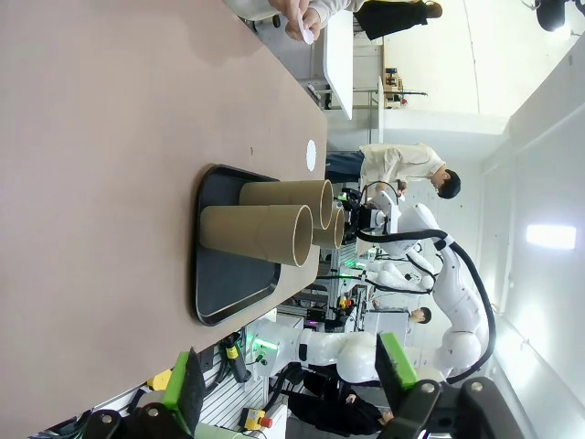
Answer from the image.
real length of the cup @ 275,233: 169mm
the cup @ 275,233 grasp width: 72mm
